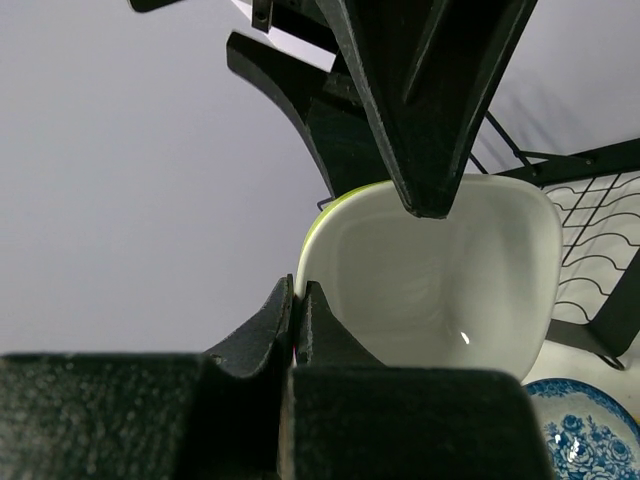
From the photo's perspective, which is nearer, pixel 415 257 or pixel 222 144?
pixel 415 257

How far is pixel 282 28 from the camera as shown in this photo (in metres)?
0.19

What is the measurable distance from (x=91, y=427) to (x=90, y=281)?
64.7cm

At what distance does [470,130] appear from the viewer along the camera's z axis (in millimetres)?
121

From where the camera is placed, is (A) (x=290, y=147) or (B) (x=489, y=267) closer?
(B) (x=489, y=267)

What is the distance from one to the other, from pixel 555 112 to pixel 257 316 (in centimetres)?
71.4

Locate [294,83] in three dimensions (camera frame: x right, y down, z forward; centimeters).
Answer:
(-1.1, -7.4, 18.2)

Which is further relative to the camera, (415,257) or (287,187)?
(287,187)

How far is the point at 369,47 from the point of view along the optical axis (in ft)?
0.38

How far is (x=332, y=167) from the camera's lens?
0.18 m

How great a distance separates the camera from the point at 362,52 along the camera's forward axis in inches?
4.53

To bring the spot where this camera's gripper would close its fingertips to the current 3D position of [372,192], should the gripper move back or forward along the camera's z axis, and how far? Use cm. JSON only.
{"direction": "back", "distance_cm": 2.5}

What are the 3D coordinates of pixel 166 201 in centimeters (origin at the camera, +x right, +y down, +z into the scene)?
(-25.9, -7.0, 66.4)

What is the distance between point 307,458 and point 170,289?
2.170 ft

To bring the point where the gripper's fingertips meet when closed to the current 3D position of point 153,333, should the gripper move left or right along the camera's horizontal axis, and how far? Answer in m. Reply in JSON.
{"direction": "left", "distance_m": 0.255}

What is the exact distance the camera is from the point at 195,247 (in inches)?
26.50

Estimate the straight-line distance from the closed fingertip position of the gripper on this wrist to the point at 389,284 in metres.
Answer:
0.04

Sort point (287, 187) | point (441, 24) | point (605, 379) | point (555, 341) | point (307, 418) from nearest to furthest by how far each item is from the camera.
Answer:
point (307, 418), point (441, 24), point (605, 379), point (555, 341), point (287, 187)

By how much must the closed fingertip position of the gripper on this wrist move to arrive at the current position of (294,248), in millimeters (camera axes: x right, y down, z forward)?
(-41, -6, 617)

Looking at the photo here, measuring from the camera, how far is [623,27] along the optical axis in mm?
515

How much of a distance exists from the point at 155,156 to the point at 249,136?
7.25 inches

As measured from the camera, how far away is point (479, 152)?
30.51 inches

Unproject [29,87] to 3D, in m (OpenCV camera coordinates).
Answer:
(-0.443, -0.238, 0.594)

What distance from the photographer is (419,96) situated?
11.9 centimetres

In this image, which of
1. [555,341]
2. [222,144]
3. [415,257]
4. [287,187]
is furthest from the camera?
[287,187]

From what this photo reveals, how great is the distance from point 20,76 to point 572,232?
0.84 metres

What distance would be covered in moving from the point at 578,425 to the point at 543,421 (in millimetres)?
27
